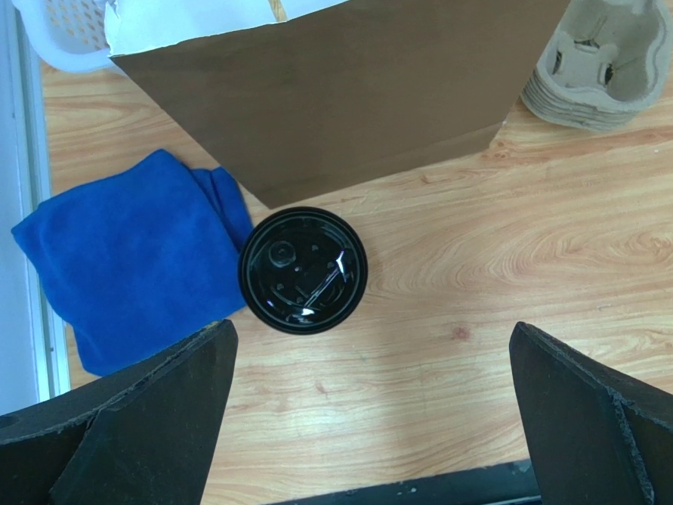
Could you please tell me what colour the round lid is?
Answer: The round lid is black.
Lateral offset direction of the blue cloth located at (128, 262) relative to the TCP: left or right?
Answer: left
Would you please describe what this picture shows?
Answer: A wooden-patterned surface is seen from above between two dark gripper fingers, with a folded cloth, a round glossy lid, a large brown panel, a stack of moulded pulp carriers and part of a white perforated container on it.
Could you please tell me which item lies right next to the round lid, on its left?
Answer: A folded cloth lies right next to the lid, on its left.
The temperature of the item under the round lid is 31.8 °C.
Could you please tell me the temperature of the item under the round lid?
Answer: Its temperature is 31.8 °C.
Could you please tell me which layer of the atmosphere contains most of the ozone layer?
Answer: Most of the ozone layer is found in the stratosphere.
